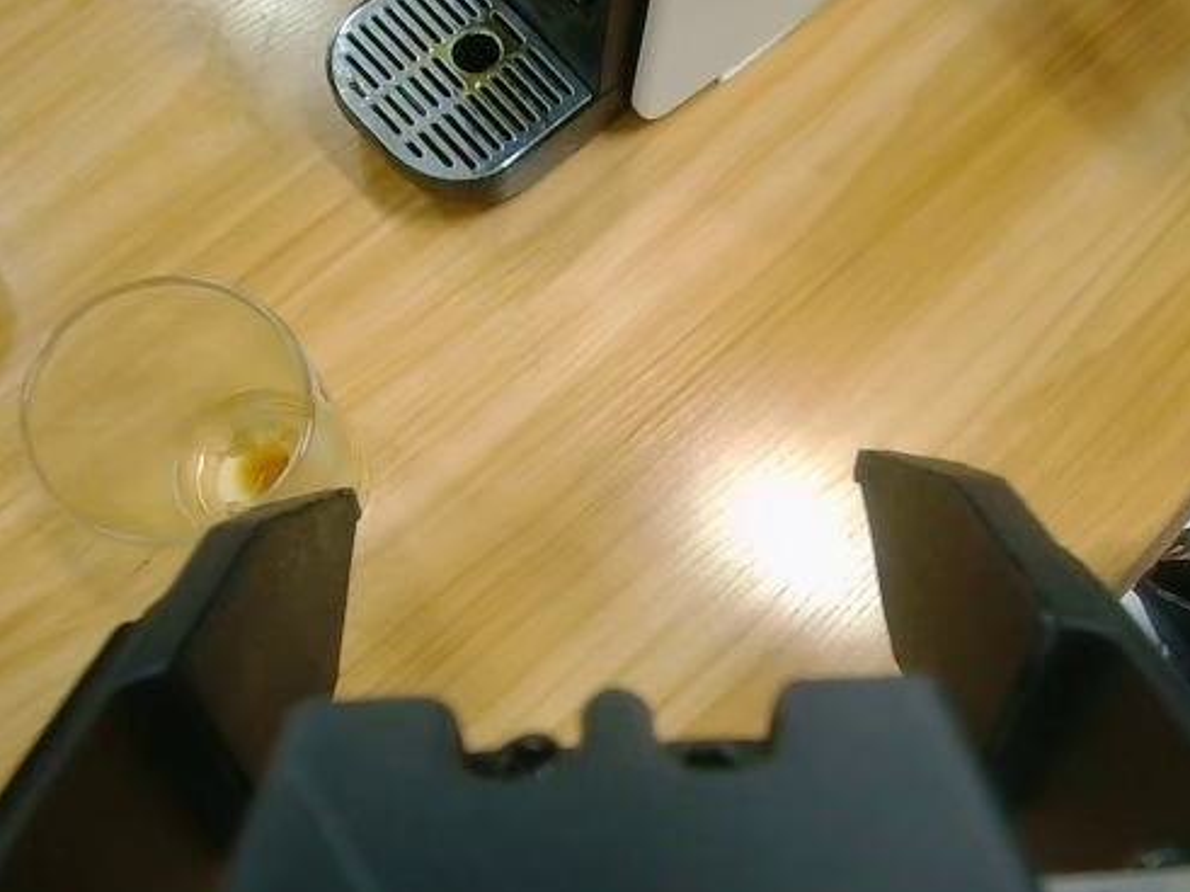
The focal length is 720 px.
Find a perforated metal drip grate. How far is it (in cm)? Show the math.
Pixel: (442, 73)
Edge pixels: (382, 141), (515, 14)
Apparent size = √((515 - 382)² + (141 - 14)²) = 184 px
Actual size ≈ 7.1 cm
Distance = focal length × actual size / apparent size = 720 × 7.1 / 184 = 27.8 cm
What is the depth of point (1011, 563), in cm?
8.2
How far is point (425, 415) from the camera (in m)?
0.28
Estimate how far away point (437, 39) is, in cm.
26.7
